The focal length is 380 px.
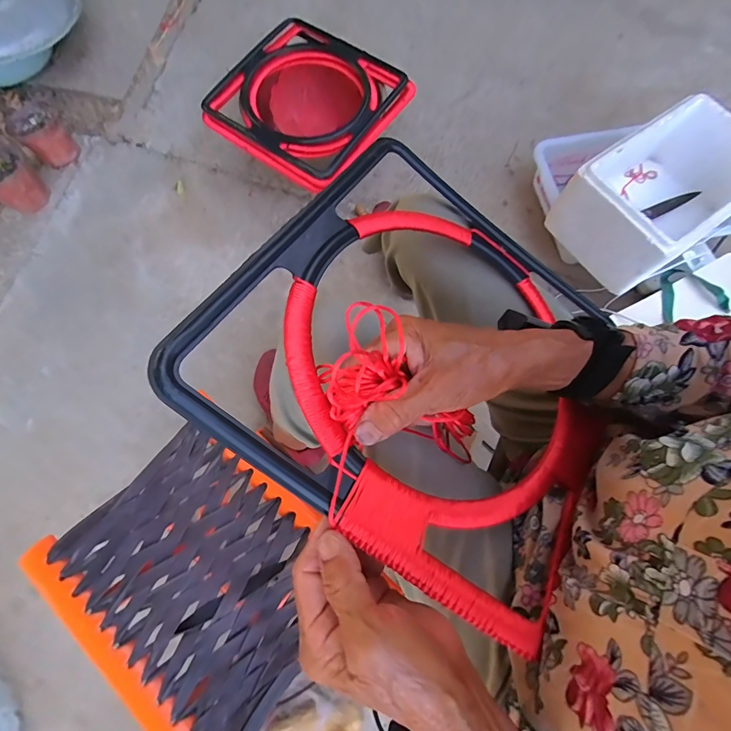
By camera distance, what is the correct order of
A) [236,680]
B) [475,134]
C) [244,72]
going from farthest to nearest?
[475,134], [244,72], [236,680]

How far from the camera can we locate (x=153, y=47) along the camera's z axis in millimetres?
1064

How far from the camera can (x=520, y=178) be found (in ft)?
3.052

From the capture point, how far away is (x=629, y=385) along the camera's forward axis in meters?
0.272

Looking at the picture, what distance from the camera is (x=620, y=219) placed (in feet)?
2.108

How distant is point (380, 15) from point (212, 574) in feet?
4.543

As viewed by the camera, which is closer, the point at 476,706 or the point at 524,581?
the point at 476,706

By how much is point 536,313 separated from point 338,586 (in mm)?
305

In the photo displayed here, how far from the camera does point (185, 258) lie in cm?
84.8

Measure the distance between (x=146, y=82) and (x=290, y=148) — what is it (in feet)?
1.942

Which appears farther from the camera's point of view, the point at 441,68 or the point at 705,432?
the point at 441,68

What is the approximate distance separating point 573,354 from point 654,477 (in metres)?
0.088

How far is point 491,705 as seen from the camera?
219 mm

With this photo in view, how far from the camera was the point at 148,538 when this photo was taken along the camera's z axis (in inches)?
15.97

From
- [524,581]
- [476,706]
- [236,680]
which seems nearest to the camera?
[476,706]

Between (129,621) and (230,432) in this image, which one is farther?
(129,621)

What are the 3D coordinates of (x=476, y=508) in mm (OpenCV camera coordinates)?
(80, 103, 272)

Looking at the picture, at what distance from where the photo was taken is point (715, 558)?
7.07 inches

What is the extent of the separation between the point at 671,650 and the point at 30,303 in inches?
42.61

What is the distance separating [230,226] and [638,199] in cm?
91.3

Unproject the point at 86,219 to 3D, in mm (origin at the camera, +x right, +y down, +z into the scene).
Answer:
(-645, -337, 874)

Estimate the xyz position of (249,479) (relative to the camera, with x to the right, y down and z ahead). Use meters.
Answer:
(-0.129, 0.127, 0.423)

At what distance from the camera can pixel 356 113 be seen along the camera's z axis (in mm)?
842
